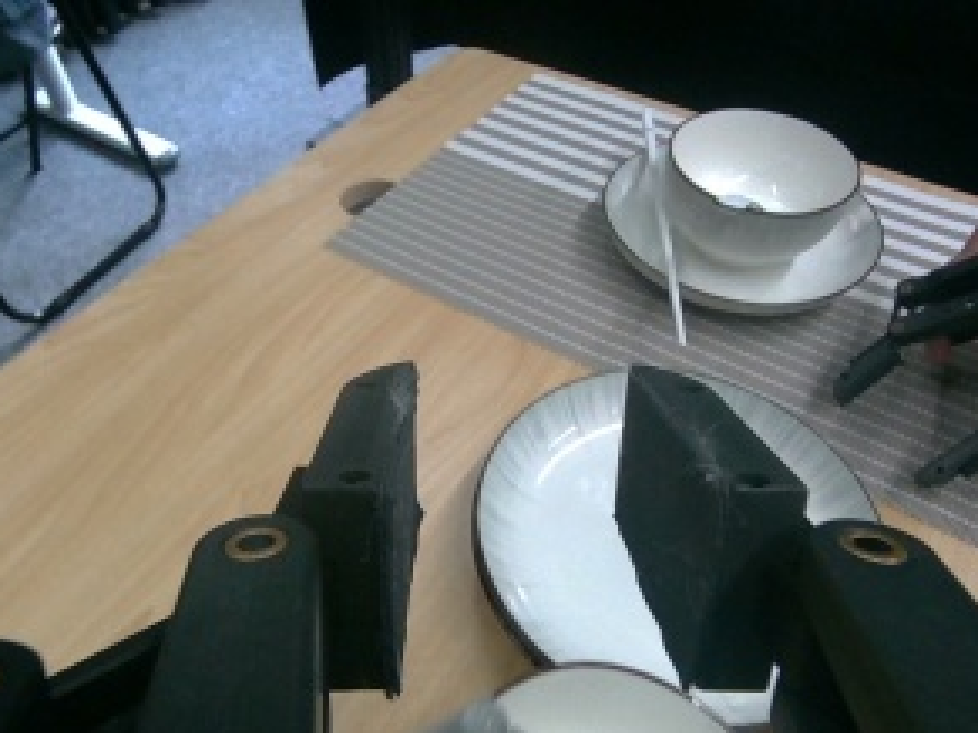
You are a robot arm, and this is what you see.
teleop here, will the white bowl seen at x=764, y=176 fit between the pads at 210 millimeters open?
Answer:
Yes
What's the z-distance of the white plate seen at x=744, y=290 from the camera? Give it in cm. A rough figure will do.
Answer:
Approx. 46 centimeters
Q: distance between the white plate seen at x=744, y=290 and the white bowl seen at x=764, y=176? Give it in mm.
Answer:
Approx. 85 millimeters
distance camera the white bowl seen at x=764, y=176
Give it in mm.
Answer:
Approx. 484 millimeters
